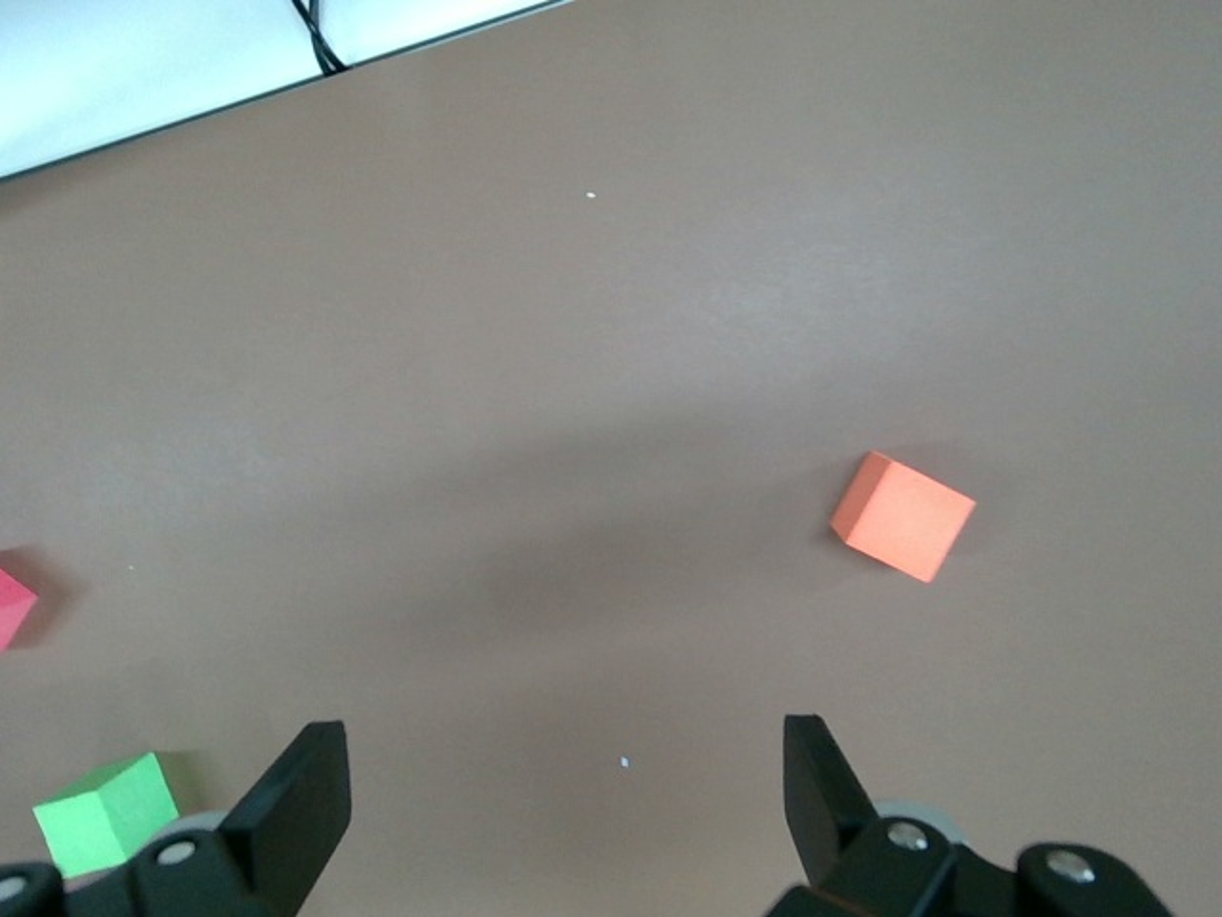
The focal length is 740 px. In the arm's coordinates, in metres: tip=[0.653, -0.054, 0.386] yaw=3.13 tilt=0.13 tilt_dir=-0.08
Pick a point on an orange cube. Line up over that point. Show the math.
Orange cube: pixel (902, 516)
Spot straight below the gripper: (663, 485)
Offset right in the picture ≈ 0.158 m
Offset up in the picture ≈ -0.012 m
Picture right, in the arm's axes = (cos(yaw), sin(yaw)) = (cos(3.13), sin(3.13)) = (-1.000, 0.012)
Picture up, in the arm's axes = (-sin(yaw), cos(yaw)) = (-0.012, -1.000)
Move = offset right × picture right + offset up × picture up = 0.158 × (-1.000, 0.012) + (-0.012) × (-0.012, -1.000) = (-0.158, 0.014) m
New position = tip + move = (0.653, -0.054) + (-0.158, 0.014) = (0.495, -0.040) m
Length of the move = √((-0.158)² + 0.014²) = 0.159 m
Lined up before moving (within 0.02 m)? 0.159 ≥ 0.02, so no
